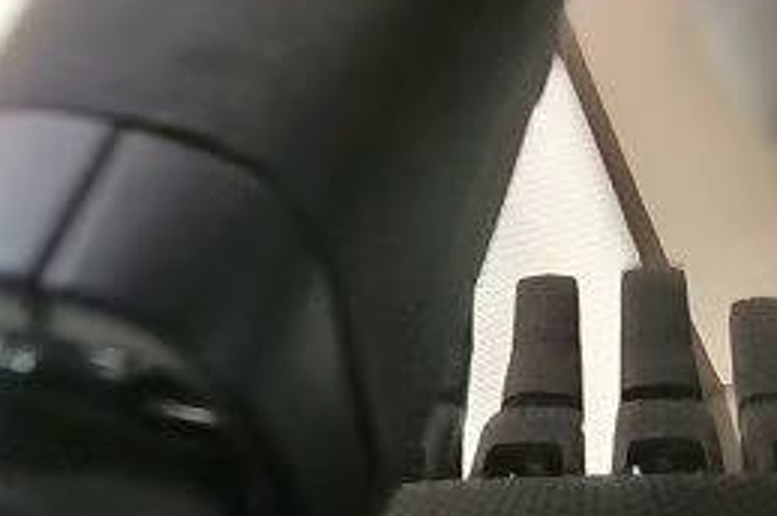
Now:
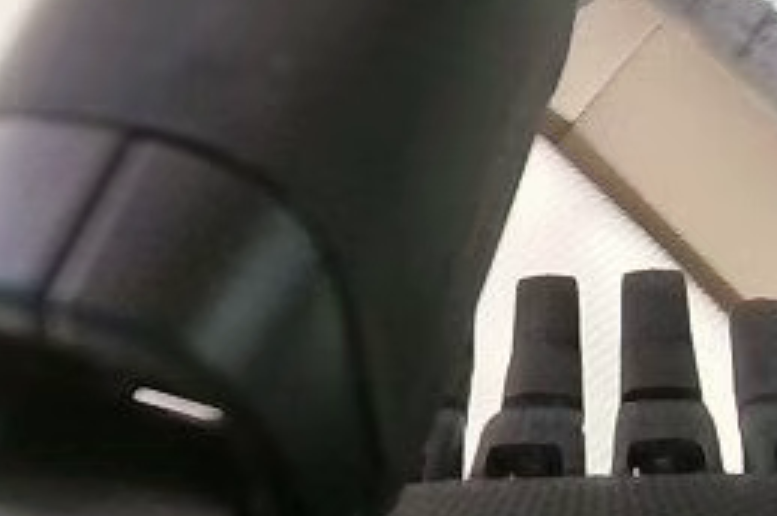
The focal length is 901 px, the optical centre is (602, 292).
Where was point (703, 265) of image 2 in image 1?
out of view
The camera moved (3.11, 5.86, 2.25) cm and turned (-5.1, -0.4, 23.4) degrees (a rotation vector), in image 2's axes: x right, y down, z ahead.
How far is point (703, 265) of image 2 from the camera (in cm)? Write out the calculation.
Match in image 1: out of view, so can't triangulate
Estimated depth ≈ 28.0 cm
